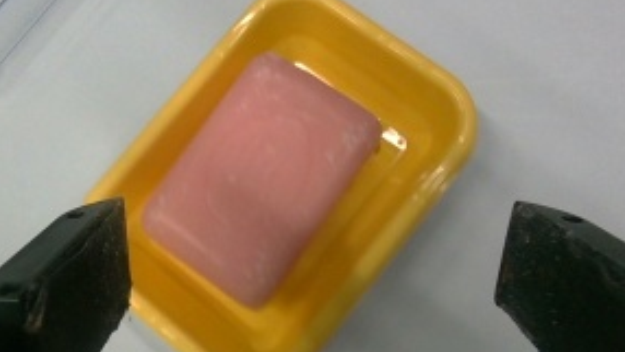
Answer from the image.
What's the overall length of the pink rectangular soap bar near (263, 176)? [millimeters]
It's about 75 millimeters long.
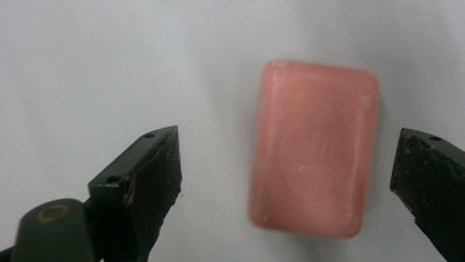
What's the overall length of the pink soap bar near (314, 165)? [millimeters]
It's about 75 millimeters long.
